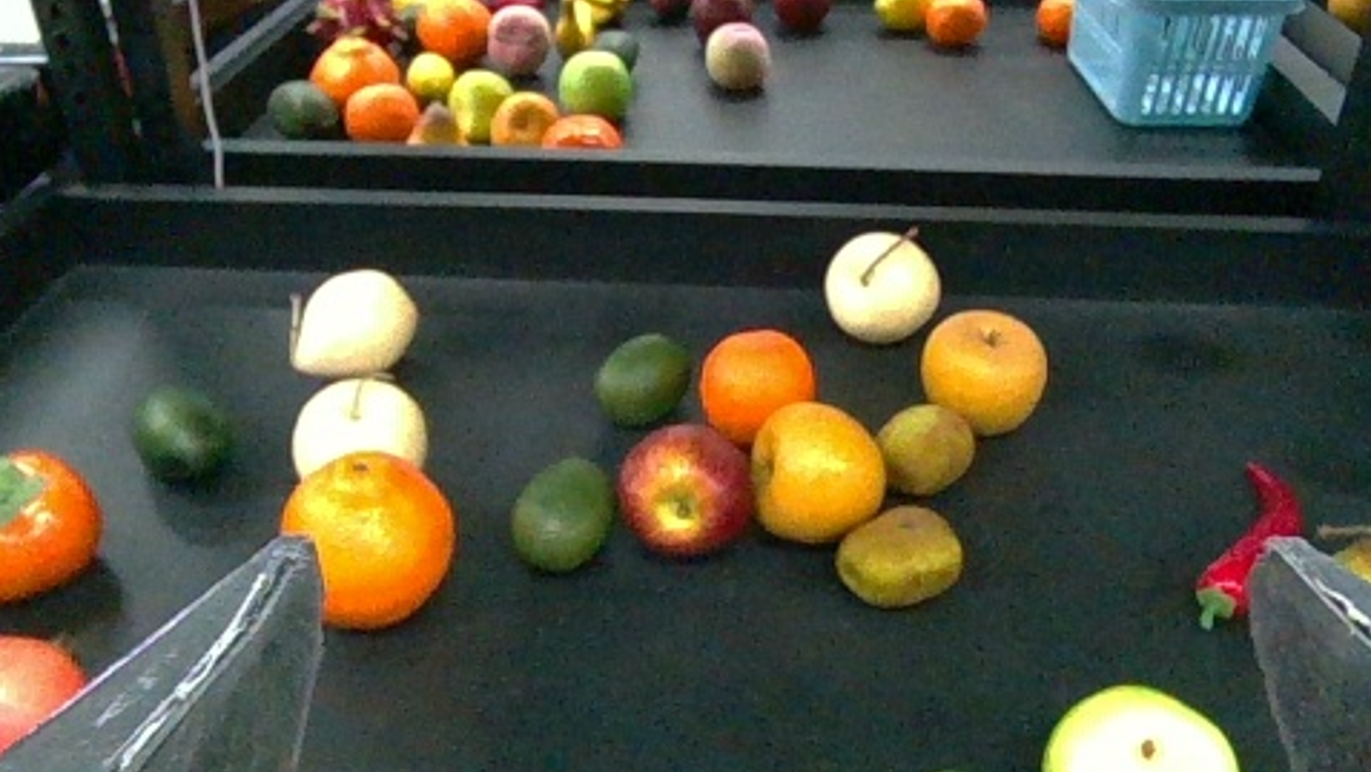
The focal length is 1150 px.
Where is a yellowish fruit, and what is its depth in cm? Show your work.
Position in the image: (818, 466)
Opposite edges: (818, 403), (818, 543)
Size in the image = 543 - 403 = 140 px
Physical size ≈ 8.7 cm
Distance from the camera = focal length · physical size / size in the image = 1150 · 8.7 / 140 = 71.5 cm
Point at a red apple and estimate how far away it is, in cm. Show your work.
Position in the image: (684, 492)
Opposite edges: (672, 425), (698, 555)
Size in the image = √((698 - 672)² + (555 - 425)²) = 133 px
Physical size ≈ 8.2 cm
Distance from the camera = focal length · physical size / size in the image = 1150 · 8.2 / 133 = 70.9 cm
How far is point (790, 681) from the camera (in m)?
0.621
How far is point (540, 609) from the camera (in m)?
0.664
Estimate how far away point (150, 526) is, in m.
0.731
